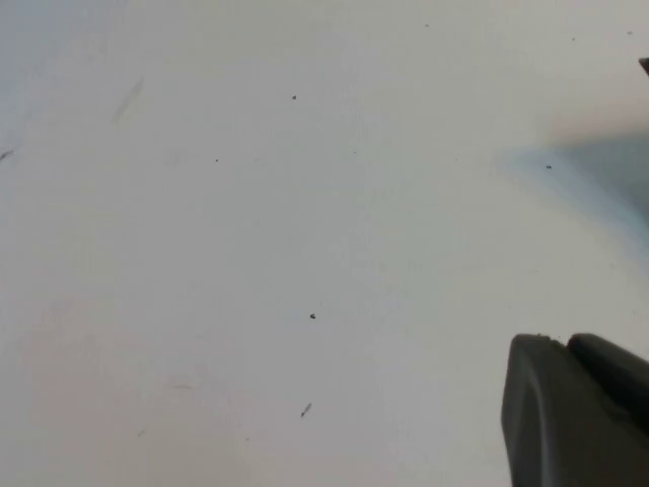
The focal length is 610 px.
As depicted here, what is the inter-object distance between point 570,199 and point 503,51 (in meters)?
0.140

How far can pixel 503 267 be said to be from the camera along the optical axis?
27.4cm

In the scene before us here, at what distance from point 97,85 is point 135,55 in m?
0.040

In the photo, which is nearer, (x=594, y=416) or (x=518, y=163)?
(x=594, y=416)

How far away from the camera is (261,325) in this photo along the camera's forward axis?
10.40 inches

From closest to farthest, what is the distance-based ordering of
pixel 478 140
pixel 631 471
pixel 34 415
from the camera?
1. pixel 631 471
2. pixel 34 415
3. pixel 478 140

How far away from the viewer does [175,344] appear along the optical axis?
0.856 ft

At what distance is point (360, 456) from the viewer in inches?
8.70

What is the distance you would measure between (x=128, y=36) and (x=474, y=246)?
30.4cm

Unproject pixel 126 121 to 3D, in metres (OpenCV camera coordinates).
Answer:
(-0.117, -0.082, 0.373)

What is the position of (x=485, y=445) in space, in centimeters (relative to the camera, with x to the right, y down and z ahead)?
(5.8, 6.7, 22.0)

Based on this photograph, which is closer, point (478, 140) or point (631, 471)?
point (631, 471)

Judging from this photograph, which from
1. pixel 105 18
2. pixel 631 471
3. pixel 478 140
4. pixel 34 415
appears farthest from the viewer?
pixel 105 18

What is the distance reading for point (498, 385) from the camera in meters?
0.238

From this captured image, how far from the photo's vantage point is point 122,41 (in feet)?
1.442

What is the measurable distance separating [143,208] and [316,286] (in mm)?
108

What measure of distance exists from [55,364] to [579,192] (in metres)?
0.254

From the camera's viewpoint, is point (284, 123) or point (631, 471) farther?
point (284, 123)

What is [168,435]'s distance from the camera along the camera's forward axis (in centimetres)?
23.3

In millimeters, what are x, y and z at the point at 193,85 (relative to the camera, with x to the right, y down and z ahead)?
(-82, -110, 397)

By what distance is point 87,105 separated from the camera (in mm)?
388

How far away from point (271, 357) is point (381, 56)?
0.235 metres

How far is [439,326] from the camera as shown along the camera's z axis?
0.256 metres
